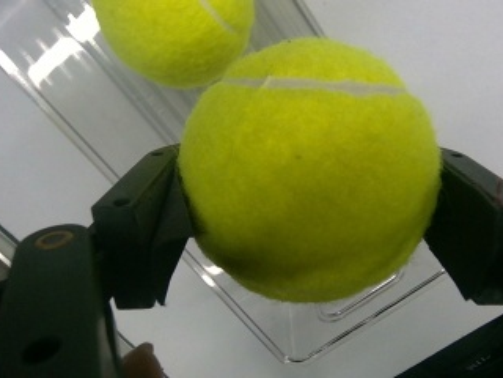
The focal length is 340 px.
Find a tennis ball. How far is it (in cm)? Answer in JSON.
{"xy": [310, 158], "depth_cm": 7.1}
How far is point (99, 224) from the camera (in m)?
0.07
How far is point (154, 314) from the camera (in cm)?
23.6
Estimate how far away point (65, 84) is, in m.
0.19
